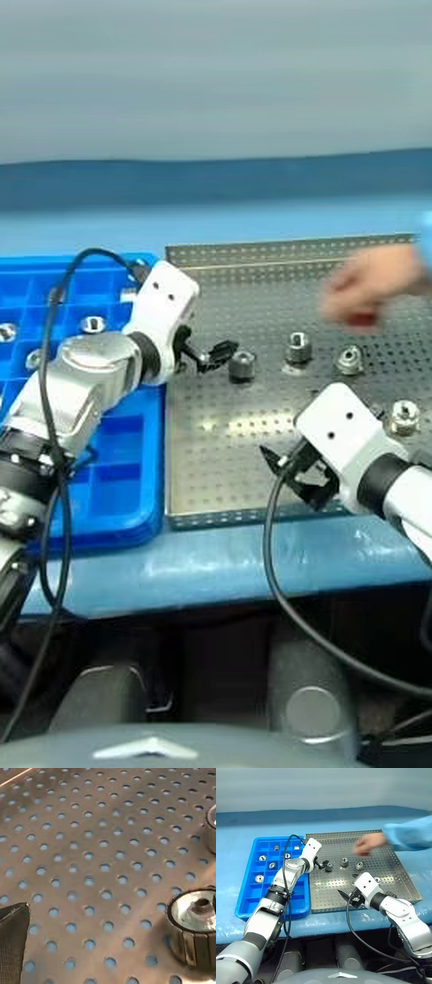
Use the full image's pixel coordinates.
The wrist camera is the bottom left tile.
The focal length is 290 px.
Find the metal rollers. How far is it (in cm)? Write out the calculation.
Pixel: (199, 926)
Endpoints: (192, 890), (200, 970)
Size in the image = sqrt((200 - 192)**2 + (970 - 890)**2) = 80 px
Real size ~ 4.4 cm
Distance from the camera = focal length * real size / size in the image = 290 * 4.4 / 80 = 15.9 cm
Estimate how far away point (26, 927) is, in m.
0.103
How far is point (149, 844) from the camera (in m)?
0.220
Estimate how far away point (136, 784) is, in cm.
26.6
